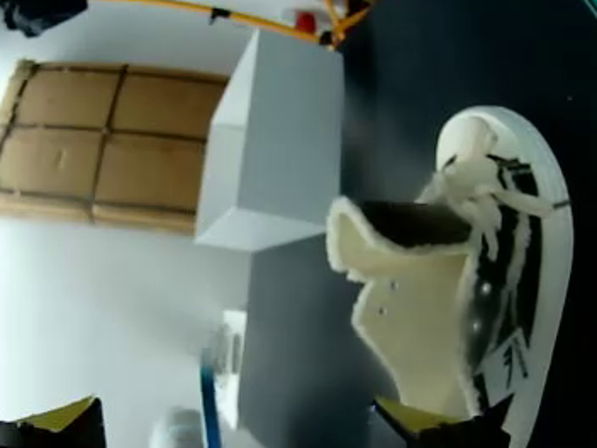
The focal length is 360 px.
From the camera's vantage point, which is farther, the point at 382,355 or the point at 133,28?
the point at 133,28

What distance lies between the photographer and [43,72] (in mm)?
1378

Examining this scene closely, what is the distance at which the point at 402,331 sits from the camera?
0.216m

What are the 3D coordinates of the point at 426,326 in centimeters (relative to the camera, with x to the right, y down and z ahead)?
(8.4, 6.2, 21.4)

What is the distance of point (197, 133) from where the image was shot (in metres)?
1.573

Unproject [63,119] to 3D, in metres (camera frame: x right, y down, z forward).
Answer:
(-1.059, -0.536, 1.377)

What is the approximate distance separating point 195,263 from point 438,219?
151.3 centimetres

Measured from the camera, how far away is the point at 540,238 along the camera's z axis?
0.171 meters

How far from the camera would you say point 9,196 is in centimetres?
122.6

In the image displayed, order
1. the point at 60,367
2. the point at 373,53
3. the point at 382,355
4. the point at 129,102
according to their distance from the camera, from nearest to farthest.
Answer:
the point at 382,355
the point at 373,53
the point at 60,367
the point at 129,102

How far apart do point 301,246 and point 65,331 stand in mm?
1317

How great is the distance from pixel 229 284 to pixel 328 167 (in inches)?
48.83

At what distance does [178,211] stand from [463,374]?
1.468 m

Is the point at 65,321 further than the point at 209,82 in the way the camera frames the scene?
No

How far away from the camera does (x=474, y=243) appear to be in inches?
6.30

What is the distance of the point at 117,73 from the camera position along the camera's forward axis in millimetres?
1512

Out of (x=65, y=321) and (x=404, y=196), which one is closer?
(x=404, y=196)

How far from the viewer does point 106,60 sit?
1588 millimetres

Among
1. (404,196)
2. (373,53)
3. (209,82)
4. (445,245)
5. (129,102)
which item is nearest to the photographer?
(445,245)

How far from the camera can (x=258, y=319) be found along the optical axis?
0.718m

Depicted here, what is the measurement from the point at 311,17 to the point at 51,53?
1.552 metres

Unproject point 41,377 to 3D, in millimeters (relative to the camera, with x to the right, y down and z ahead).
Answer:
(-1138, 662, 1198)

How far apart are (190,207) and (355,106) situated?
115.2 cm
